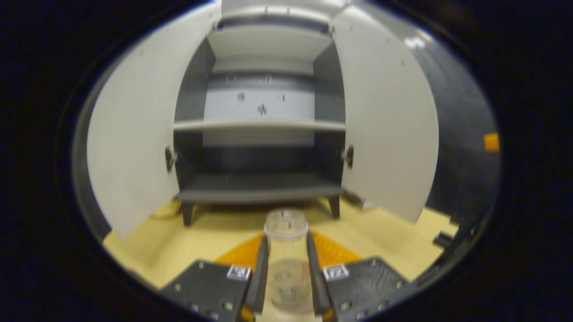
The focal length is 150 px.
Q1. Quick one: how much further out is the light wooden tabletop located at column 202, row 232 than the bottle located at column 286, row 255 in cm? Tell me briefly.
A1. Just about 23.2 centimeters.

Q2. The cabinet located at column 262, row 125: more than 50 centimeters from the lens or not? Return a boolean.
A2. False

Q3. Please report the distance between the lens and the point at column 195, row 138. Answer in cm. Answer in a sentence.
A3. It's about 44.6 centimeters away.

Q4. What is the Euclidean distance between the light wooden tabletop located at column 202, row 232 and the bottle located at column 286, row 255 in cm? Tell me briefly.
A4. 37.5 centimeters or so.

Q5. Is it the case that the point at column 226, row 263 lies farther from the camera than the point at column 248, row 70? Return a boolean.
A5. False

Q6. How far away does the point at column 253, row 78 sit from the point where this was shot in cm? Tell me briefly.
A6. Maybe 54.2 centimeters.

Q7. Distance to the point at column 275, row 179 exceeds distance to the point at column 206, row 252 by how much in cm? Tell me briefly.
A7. Approximately 23.7 centimeters.

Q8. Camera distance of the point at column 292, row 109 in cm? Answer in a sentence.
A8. The depth is 61.8 centimeters.

